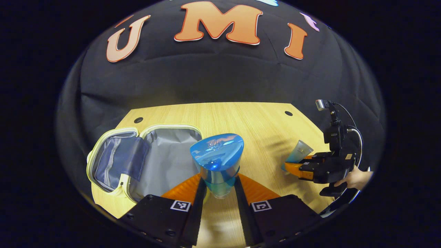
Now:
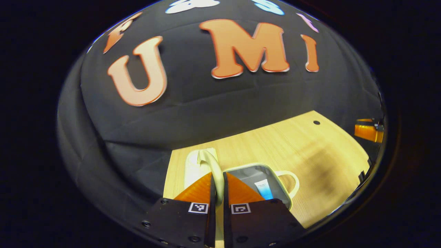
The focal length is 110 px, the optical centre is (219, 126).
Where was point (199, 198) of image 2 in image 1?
on the gripper
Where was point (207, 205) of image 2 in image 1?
on the gripper
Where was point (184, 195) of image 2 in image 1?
on the gripper
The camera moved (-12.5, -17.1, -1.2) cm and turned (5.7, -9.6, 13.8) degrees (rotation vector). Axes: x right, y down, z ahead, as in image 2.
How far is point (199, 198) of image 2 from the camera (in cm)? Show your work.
Same point in image 1: it moves with the camera, so can't triangulate
Depth ≈ 7.7 cm
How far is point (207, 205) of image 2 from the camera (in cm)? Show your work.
Same point in image 1: it moves with the camera, so can't triangulate
Depth ≈ 6.5 cm
